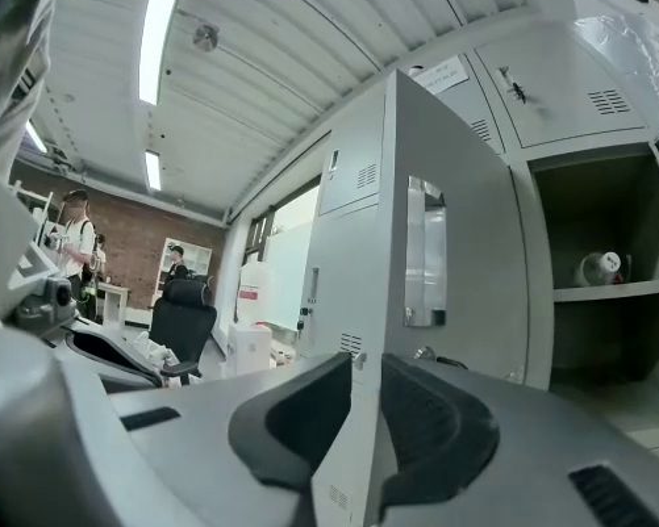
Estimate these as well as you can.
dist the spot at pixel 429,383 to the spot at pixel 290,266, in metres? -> 2.52 meters
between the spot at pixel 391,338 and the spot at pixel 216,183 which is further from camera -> the spot at pixel 216,183
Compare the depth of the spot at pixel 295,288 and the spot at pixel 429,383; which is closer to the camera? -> the spot at pixel 429,383
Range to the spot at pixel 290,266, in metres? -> 2.53 meters
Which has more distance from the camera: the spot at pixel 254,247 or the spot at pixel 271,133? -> the spot at pixel 254,247
